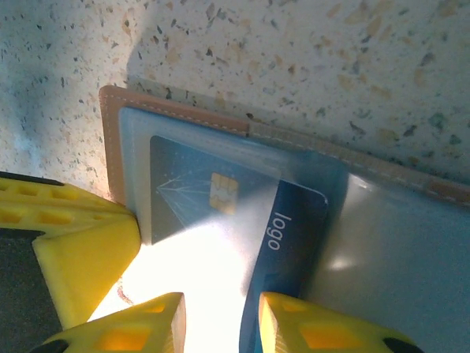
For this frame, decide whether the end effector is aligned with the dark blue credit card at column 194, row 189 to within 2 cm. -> No.
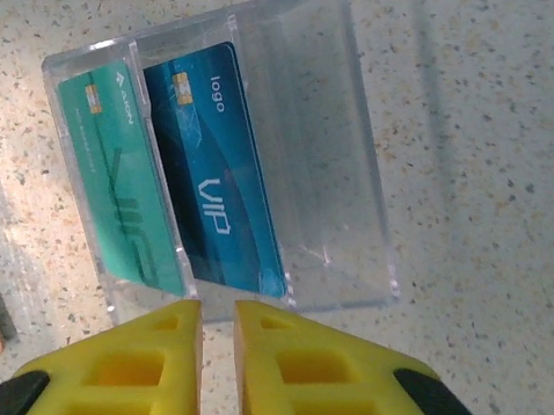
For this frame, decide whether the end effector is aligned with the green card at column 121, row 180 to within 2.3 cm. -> No.
